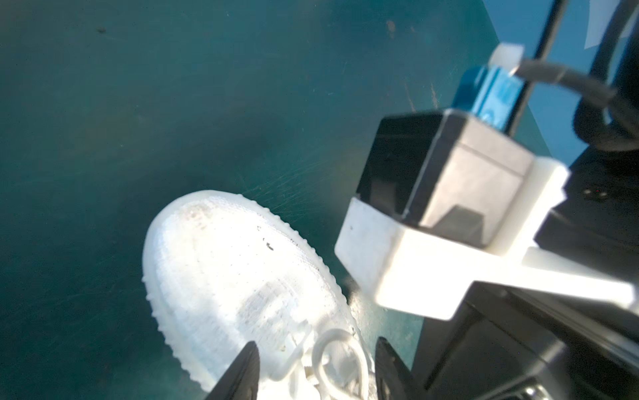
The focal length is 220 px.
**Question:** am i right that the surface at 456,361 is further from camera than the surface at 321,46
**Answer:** nope

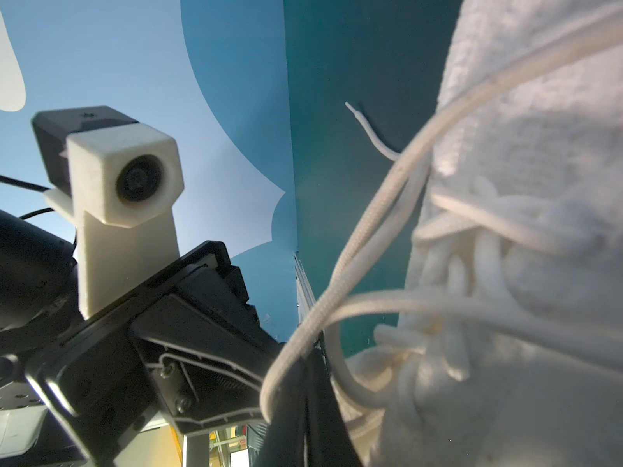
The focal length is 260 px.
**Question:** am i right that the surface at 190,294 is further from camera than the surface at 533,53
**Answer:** yep

